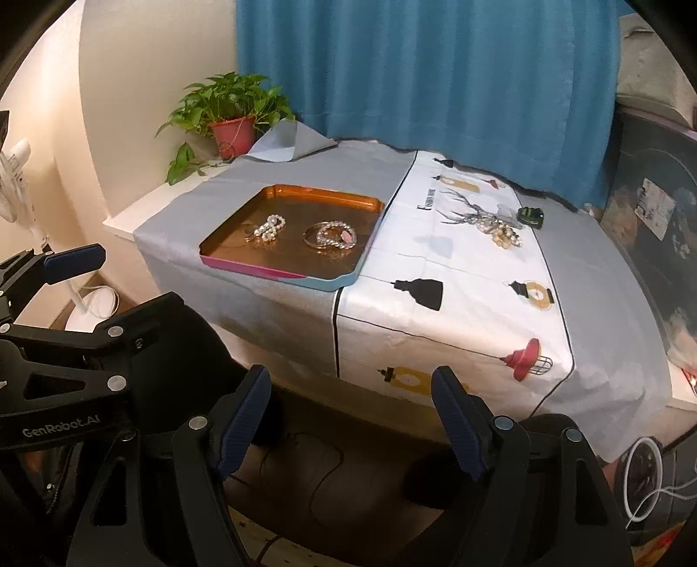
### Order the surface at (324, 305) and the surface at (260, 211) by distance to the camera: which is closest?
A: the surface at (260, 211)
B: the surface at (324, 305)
B: the surface at (324, 305)

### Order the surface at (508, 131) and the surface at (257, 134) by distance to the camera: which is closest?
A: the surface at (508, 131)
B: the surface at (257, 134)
A: the surface at (508, 131)

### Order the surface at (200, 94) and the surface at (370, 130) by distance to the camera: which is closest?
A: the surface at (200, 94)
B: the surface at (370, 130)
A: the surface at (200, 94)

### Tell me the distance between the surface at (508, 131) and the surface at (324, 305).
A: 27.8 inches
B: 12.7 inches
A: 27.8 inches

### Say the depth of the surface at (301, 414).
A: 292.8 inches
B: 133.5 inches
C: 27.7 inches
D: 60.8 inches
C: 27.7 inches

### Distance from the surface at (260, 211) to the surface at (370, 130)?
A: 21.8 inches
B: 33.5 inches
A: 21.8 inches

